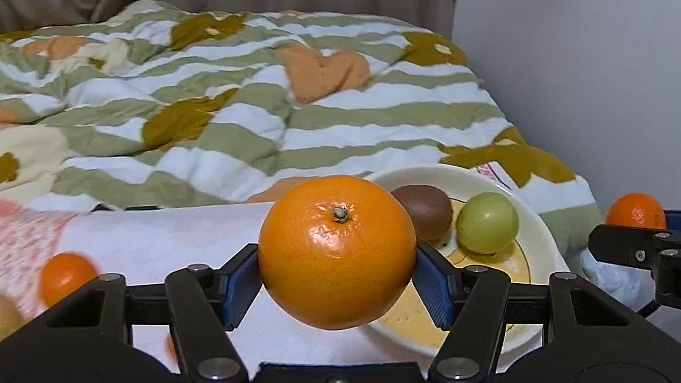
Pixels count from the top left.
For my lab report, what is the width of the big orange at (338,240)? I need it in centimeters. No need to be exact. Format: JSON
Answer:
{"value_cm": 5}
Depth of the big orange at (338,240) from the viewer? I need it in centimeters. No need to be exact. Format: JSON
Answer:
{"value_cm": 12}
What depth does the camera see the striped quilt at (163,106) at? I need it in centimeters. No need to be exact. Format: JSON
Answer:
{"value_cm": 77}
